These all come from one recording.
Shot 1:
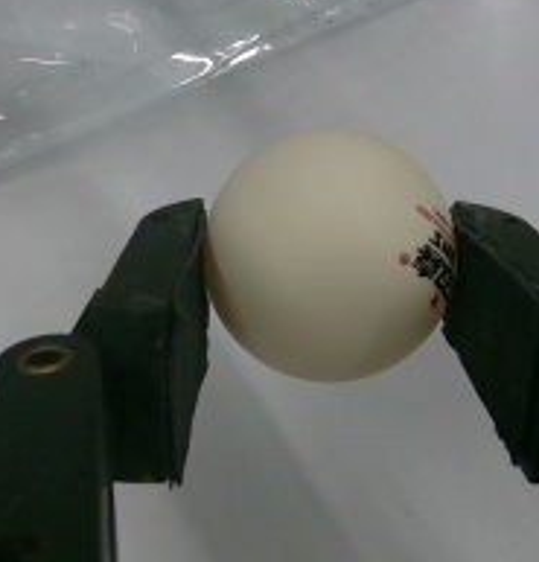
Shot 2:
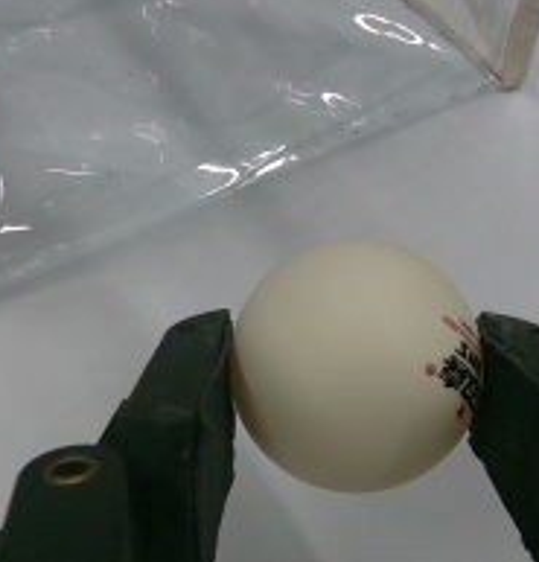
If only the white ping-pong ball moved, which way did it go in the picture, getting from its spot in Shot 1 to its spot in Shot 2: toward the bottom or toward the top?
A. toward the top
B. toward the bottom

B

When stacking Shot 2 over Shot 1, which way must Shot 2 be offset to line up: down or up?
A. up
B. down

A

